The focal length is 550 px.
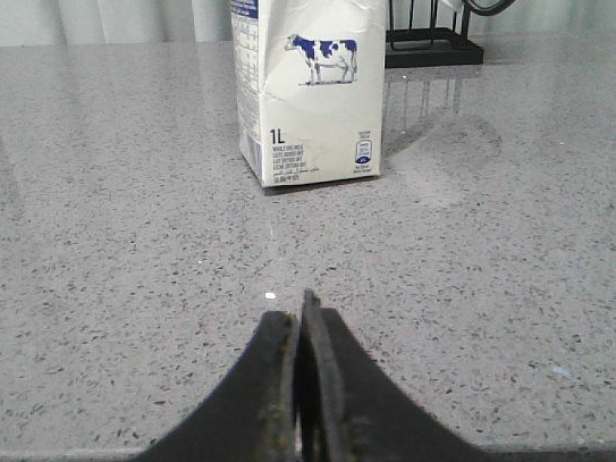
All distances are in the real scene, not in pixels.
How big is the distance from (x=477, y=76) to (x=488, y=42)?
16.1 centimetres

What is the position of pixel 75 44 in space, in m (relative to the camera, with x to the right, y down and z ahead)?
(-0.314, -0.251, 0.746)

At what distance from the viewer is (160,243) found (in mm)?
279

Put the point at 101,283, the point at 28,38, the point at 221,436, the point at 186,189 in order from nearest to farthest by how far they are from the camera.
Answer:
the point at 221,436 → the point at 101,283 → the point at 186,189 → the point at 28,38

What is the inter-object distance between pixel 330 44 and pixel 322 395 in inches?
9.45

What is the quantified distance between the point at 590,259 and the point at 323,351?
0.204 metres

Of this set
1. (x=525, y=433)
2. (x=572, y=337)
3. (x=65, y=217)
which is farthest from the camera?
(x=65, y=217)

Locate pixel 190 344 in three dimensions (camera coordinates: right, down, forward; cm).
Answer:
(-4.5, 4.4, 21.4)

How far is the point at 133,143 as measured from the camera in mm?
406

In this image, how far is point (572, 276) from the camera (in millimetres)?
248

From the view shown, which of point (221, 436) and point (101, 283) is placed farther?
point (101, 283)

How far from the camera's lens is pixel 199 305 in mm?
235

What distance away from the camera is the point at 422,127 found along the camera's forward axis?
1.378 ft

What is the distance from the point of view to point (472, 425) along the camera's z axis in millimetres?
179

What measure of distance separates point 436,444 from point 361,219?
231mm

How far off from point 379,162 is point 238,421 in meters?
0.275

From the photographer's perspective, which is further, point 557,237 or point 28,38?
point 28,38

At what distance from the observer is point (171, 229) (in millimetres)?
292

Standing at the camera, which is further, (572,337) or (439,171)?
(439,171)

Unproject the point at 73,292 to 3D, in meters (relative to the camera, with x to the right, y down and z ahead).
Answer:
(-0.104, 0.027, 0.245)

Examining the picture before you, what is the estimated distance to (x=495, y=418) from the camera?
18.1 cm

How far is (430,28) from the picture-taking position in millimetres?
679

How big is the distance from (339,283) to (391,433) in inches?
6.90
